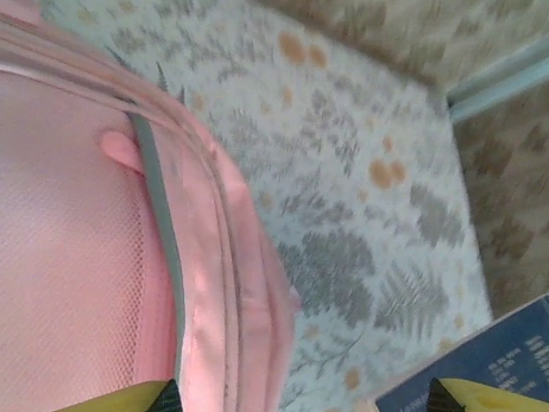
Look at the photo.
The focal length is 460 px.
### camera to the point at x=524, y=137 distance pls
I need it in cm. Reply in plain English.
The point at x=524, y=137 appears at a camera distance of 72.4 centimeters.

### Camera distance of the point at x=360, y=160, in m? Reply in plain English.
The point at x=360, y=160 lies at roughly 0.555 meters from the camera.

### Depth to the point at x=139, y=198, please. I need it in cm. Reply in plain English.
The camera sees the point at x=139, y=198 at a depth of 22.8 centimeters.

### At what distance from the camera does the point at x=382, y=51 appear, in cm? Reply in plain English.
The z-distance from the camera to the point at x=382, y=51 is 67.6 centimeters.

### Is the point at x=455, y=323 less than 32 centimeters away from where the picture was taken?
No

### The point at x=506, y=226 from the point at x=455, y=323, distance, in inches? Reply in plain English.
The estimated distance from the point at x=455, y=323 to the point at x=506, y=226 is 9.1 inches.

